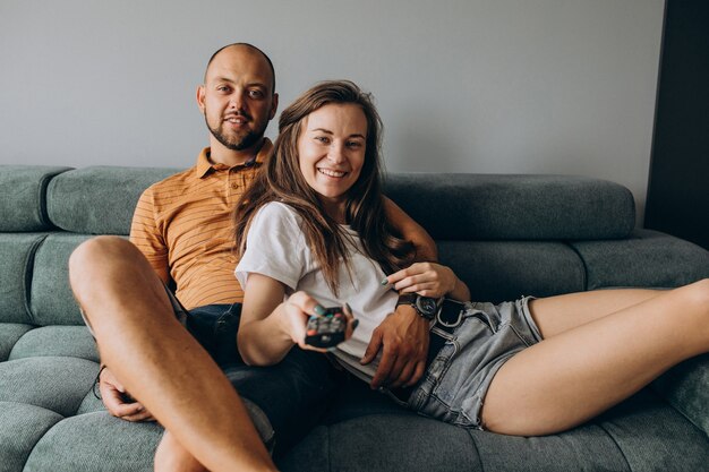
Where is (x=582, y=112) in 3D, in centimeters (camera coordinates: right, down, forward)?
(80, -43, 206)

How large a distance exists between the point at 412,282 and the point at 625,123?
1262 millimetres

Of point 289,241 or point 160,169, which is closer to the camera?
point 289,241

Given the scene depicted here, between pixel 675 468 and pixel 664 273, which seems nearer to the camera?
pixel 675 468

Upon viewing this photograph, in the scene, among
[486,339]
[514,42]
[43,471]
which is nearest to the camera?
[43,471]

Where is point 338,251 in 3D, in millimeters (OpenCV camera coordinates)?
(-35, 34, 1260)

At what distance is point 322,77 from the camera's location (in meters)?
2.02

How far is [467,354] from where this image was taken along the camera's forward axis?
1.21m

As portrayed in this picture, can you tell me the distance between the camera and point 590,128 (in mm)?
2068

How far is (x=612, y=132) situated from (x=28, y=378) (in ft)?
6.34

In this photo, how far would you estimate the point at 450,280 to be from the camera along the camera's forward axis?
1326mm

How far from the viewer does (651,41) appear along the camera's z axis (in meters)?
2.02

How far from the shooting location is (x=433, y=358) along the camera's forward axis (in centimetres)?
123

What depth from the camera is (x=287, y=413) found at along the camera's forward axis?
104 centimetres

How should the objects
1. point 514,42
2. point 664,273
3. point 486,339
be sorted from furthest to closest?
point 514,42 > point 664,273 > point 486,339

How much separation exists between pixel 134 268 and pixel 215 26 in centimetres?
122

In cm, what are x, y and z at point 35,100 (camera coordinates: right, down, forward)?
(-110, -47, 204)

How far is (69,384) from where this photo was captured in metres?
1.33

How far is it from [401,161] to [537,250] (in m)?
0.60

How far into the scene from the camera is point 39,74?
6.62 feet

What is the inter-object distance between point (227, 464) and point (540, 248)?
1.17 metres

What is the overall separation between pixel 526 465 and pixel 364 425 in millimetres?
301

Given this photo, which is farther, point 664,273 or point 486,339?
point 664,273
